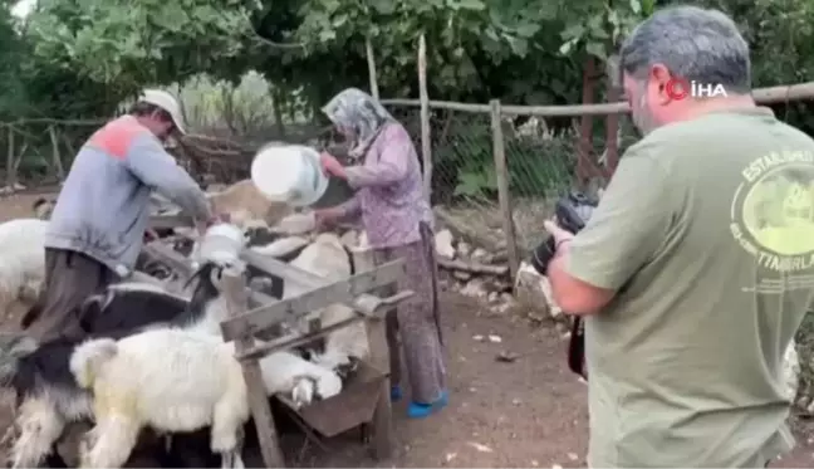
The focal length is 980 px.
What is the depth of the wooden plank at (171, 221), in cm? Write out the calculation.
Edges: (148, 222), (193, 219)
Real size ≈ 27.2 cm
Size in the image = √((193 - 148)² + (222 - 219)²) = 45 px
Depth = focal length × real size / size in the image = 980 × 27.2 / 45 = 592.4 cm
